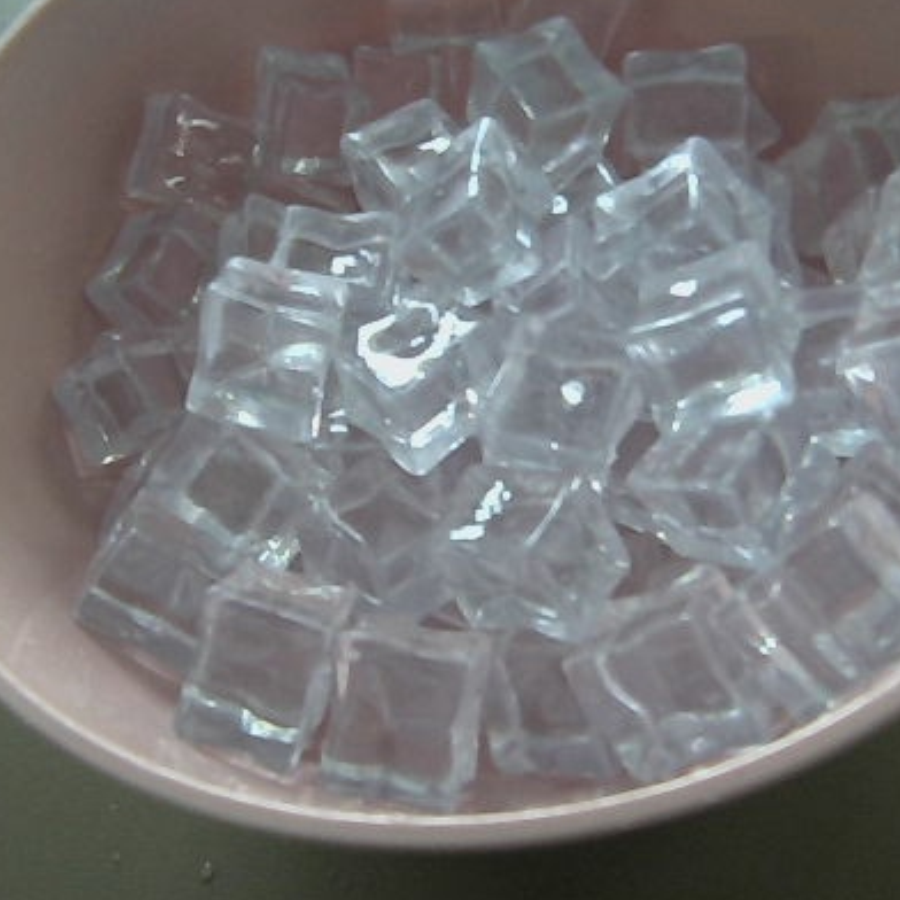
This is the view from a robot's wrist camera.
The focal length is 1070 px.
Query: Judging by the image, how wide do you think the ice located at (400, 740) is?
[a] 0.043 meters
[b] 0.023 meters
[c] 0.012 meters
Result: [b] 0.023 meters
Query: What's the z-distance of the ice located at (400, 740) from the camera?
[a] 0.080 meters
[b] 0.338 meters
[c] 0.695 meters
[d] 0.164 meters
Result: [d] 0.164 meters
